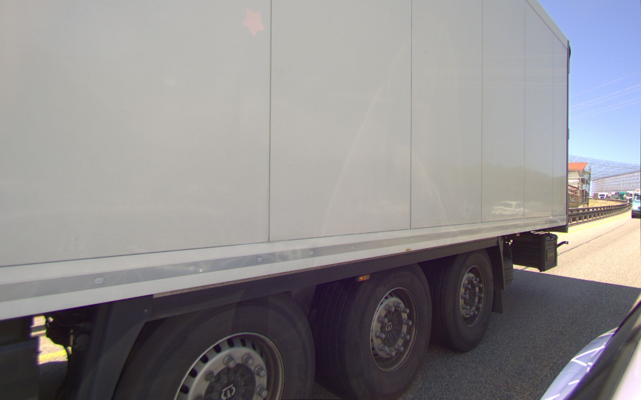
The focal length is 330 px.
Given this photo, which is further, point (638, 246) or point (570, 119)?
point (638, 246)

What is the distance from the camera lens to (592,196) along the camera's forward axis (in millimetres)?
68343

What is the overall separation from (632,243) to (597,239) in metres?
1.15

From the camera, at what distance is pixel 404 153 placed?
7.29 ft

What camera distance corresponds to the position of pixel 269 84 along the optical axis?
1328mm

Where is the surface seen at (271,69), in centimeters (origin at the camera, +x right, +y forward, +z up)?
(-18, 137, 51)

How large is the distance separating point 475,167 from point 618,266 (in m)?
6.90

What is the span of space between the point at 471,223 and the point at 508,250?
358 cm

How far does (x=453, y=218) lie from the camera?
9.22 ft

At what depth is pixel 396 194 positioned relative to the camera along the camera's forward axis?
2321 millimetres

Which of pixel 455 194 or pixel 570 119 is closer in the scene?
pixel 455 194

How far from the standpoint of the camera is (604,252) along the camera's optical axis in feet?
30.5

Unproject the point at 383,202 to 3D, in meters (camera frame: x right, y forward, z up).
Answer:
(0.42, 2.06, -0.04)

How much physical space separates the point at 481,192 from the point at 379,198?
178cm

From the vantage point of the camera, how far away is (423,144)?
2.52 m

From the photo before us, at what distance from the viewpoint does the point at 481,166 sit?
316 centimetres

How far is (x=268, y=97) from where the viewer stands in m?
1.32

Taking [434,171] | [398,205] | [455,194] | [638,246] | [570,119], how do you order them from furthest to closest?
[638,246], [570,119], [455,194], [434,171], [398,205]

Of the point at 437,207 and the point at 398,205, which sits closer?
the point at 398,205

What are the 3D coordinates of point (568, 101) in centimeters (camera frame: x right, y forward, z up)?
(399, 524, 145)

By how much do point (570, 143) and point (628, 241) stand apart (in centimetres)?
980

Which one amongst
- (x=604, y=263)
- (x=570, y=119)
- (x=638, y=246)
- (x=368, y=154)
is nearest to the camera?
(x=368, y=154)

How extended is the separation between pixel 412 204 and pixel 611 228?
20491 millimetres
